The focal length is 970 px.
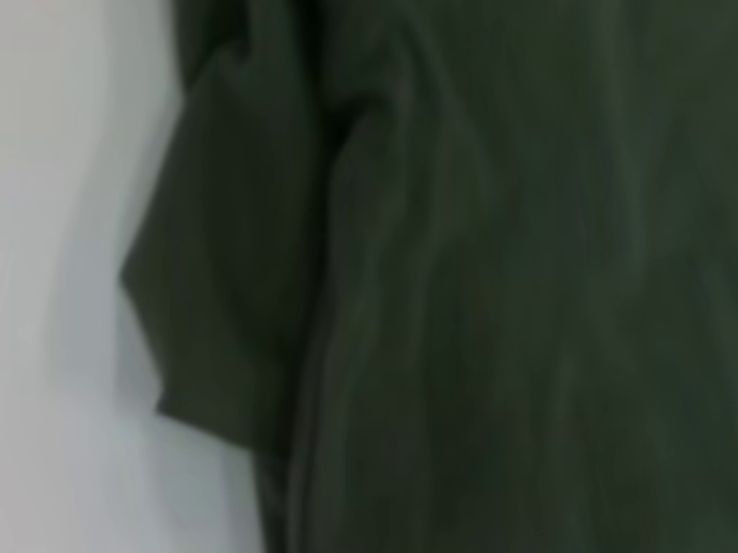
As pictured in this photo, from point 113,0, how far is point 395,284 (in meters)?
0.092

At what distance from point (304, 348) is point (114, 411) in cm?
4.4

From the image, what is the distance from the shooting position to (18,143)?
20.3 cm

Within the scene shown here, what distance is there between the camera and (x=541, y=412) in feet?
0.872

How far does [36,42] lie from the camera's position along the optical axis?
0.210 meters

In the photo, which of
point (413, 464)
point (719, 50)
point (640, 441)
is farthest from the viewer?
point (719, 50)

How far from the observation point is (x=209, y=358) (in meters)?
0.215

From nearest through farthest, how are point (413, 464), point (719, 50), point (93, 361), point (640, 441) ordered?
point (93, 361) → point (413, 464) → point (640, 441) → point (719, 50)

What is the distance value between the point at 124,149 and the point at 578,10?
0.159 meters

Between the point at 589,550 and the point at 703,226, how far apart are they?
4.73 inches

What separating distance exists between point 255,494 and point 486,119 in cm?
12.5

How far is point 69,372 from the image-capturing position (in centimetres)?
19.9

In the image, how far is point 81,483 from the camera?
19.6 cm

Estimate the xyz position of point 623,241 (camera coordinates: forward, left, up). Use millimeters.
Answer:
(300, -77, 11)

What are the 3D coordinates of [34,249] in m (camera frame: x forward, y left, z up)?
(0.200, 0.068, 0.006)

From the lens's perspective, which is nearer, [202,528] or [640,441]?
[202,528]

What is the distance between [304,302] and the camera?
223 millimetres

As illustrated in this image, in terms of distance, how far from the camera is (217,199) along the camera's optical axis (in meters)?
0.221

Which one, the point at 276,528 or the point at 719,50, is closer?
the point at 276,528

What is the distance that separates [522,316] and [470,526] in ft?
0.198

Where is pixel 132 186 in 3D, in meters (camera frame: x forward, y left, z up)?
(0.215, 0.052, 0.020)

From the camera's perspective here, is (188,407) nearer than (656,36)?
Yes

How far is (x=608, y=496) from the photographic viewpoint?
27.4 centimetres
